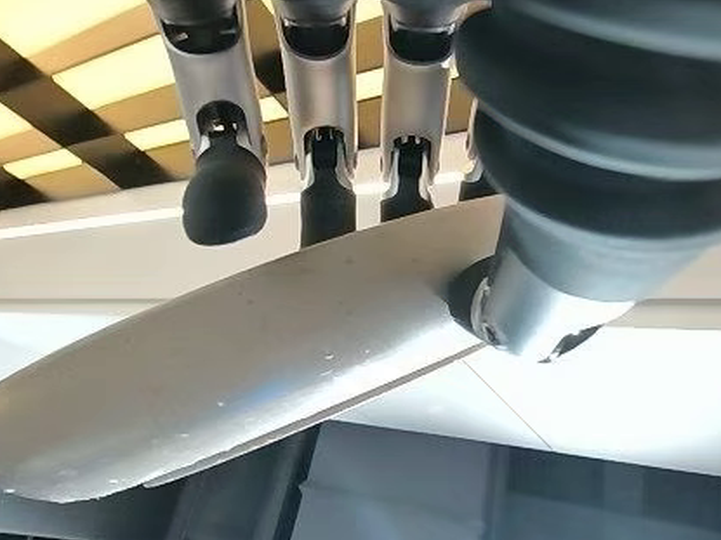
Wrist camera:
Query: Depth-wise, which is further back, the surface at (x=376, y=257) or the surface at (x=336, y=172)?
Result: surface at (x=336, y=172)
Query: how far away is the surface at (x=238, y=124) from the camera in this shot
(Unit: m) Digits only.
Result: 0.134
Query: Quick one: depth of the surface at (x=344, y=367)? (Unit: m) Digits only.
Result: 0.123
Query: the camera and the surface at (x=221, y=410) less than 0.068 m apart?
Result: no
